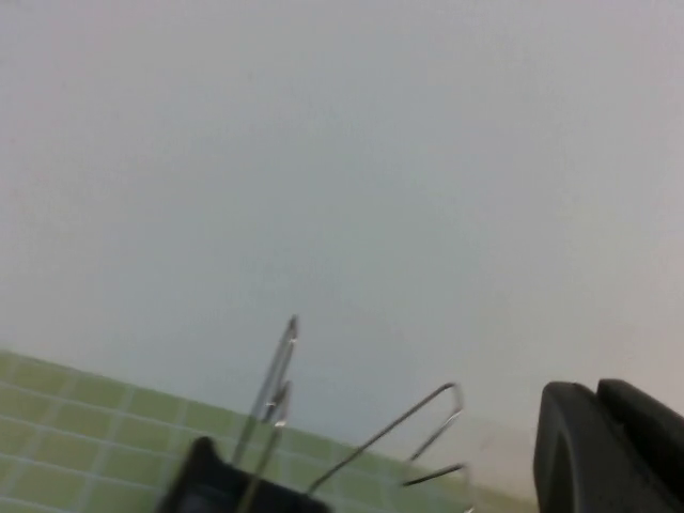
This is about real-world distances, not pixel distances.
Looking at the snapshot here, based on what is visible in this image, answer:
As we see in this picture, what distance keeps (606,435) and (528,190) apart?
0.506 m

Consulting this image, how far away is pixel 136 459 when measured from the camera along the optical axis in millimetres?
538

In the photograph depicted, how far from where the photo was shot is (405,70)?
1.717 ft

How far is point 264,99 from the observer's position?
523mm

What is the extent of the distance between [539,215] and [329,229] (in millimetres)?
188

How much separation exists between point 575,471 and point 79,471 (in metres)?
0.489

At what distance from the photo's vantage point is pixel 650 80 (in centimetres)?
54.4

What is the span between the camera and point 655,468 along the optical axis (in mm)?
87

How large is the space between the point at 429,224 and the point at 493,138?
0.299 ft

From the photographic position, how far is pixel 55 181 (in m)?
0.535

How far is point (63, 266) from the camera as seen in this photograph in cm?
56.0

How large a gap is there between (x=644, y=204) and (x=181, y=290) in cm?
42.2

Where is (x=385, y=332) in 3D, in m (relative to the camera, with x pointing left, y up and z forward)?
(-0.045, -0.064, 0.610)

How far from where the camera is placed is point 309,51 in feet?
1.680

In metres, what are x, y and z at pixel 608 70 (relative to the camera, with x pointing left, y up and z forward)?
(-0.224, 0.162, 0.538)

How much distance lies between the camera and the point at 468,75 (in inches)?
20.84

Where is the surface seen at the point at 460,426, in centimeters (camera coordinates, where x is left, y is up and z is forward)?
(-12.4, -16.5, 65.9)
